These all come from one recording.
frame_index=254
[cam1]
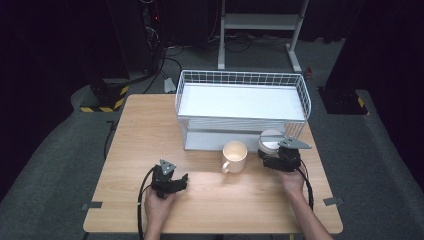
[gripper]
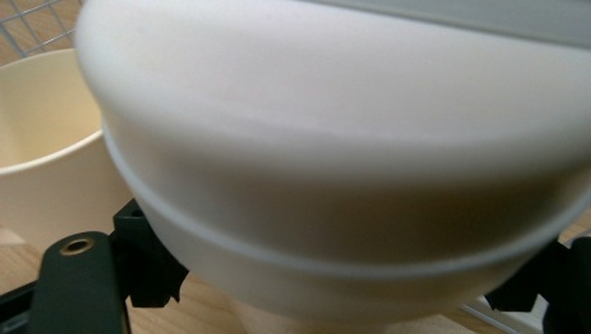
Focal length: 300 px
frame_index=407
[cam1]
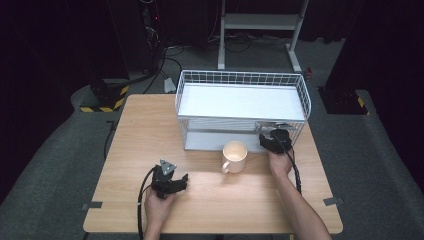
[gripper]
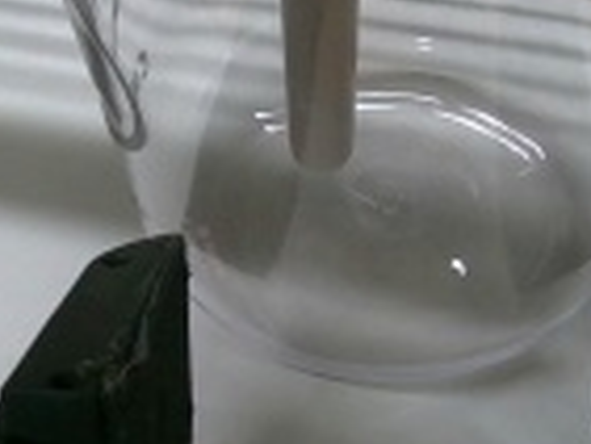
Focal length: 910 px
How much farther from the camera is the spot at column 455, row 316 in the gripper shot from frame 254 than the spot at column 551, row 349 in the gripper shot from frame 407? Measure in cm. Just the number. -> 2.7
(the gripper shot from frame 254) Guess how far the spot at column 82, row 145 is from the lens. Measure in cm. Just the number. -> 9.9
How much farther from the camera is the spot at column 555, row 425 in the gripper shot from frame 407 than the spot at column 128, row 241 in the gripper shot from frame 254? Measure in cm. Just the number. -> 4.3
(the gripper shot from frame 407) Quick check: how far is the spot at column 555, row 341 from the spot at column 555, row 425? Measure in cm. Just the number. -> 1.1
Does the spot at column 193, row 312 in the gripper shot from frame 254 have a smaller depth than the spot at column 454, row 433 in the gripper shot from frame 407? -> No
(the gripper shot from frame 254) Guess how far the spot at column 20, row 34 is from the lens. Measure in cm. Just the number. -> 35.6
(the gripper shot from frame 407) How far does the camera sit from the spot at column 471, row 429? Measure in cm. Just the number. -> 11.8
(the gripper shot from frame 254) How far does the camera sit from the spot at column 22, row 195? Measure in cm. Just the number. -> 10.2
